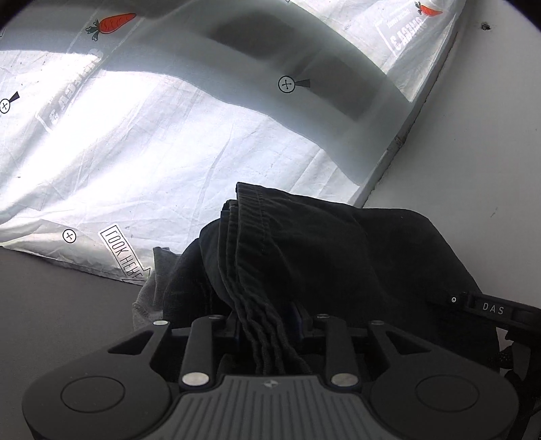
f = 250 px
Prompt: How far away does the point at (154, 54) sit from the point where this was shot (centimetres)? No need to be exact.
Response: 24 cm, roughly.

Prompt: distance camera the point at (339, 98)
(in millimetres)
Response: About 345 mm.

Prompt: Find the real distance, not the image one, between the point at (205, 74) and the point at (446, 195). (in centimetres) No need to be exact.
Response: Around 41 cm.

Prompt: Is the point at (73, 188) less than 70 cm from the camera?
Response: yes

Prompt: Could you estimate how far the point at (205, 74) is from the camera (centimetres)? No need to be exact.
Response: Depth: 28 cm.

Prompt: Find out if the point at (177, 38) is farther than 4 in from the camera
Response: yes

